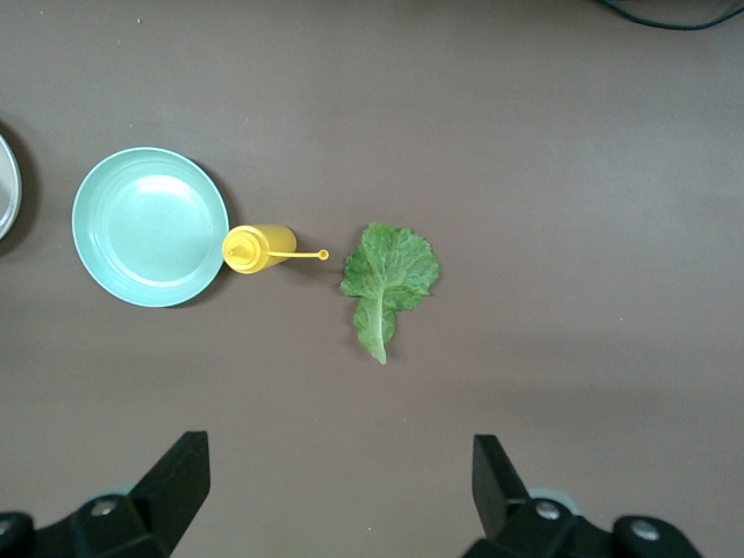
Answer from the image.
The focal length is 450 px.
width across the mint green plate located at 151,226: 7.8 in.
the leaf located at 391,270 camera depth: 22.4 in.
